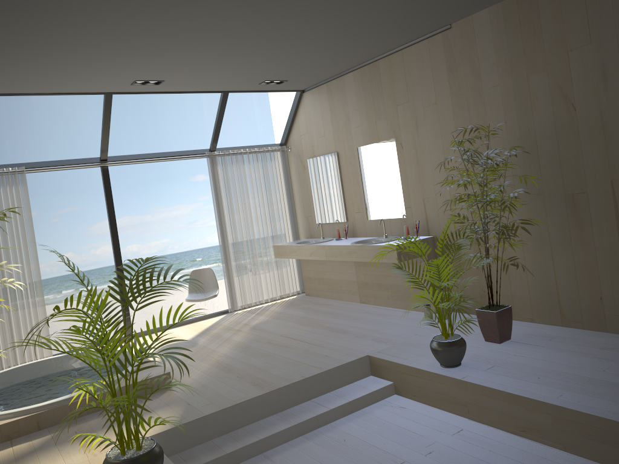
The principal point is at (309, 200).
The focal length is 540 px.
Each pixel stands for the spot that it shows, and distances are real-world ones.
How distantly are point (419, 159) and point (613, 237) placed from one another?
202 cm

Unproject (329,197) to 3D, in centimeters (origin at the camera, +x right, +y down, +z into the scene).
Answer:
(26, -3, 684)

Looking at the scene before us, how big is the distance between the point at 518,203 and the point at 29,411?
414cm

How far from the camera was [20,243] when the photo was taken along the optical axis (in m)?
5.59

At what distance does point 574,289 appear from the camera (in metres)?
4.29

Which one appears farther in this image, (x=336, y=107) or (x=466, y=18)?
(x=336, y=107)

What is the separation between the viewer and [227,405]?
3744mm

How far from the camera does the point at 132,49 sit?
14.3ft

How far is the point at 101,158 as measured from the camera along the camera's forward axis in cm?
621

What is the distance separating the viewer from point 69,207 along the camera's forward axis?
610 inches

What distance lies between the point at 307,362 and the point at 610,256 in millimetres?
2492

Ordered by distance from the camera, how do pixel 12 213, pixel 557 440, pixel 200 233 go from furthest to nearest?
pixel 200 233 > pixel 12 213 > pixel 557 440

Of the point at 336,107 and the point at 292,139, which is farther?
the point at 292,139

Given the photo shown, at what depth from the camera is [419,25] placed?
4.85m

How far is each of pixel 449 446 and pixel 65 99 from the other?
15373mm

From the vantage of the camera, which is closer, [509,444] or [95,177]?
[509,444]

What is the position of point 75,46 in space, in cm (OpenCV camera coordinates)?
(-179, -118, 409)

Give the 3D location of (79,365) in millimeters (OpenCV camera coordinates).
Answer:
(-2260, 1625, 5258)

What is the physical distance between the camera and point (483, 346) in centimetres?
420

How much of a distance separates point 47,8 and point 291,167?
14.8 ft

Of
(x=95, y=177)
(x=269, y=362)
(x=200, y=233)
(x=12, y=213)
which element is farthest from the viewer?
(x=200, y=233)

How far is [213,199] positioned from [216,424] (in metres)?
3.63

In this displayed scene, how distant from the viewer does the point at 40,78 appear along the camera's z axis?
4.82m
